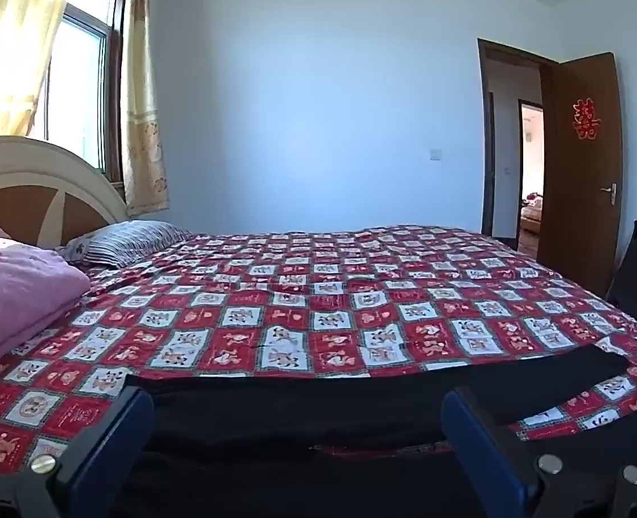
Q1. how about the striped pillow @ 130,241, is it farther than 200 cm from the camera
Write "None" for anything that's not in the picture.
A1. no

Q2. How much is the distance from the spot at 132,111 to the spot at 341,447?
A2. 203 cm

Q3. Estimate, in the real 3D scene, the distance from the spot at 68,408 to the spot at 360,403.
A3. 43 cm

